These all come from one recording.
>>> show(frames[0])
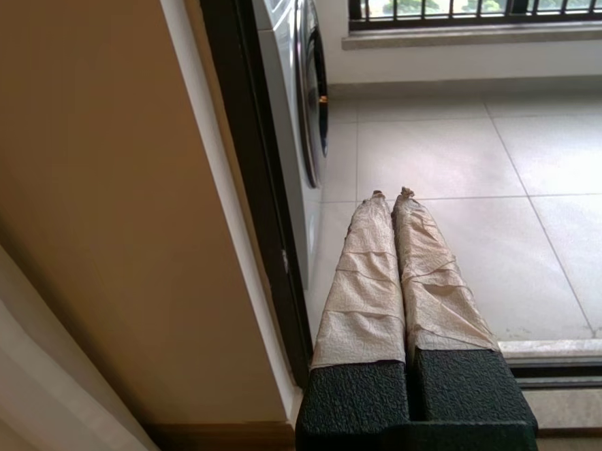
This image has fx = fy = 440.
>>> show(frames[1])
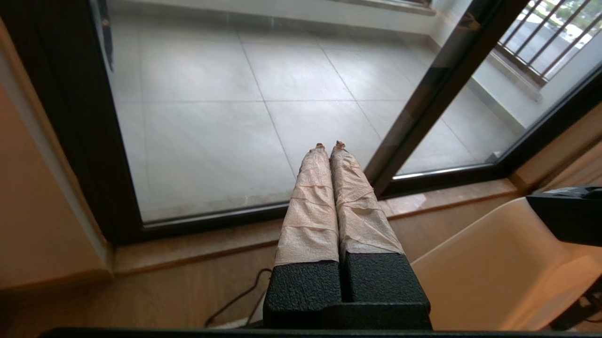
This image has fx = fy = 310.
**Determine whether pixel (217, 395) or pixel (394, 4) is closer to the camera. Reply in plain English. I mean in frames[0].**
That would be pixel (217, 395).

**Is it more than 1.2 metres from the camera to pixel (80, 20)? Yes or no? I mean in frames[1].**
no

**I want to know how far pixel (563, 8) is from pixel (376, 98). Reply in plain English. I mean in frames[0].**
~1.07 metres

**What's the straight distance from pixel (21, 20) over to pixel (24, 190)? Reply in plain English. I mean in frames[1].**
0.36 metres

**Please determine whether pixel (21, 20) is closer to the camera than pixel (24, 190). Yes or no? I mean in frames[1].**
yes

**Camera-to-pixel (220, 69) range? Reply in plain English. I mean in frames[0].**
Depth: 0.60 metres.

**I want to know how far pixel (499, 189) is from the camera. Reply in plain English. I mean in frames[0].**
That's 1.70 metres.

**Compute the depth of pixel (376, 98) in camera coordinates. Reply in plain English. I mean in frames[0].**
2.46 metres or so.

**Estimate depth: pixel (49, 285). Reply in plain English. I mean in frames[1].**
Pixel (49, 285) sits about 0.99 metres away.

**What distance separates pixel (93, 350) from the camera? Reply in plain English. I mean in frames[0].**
Close to 0.99 metres.

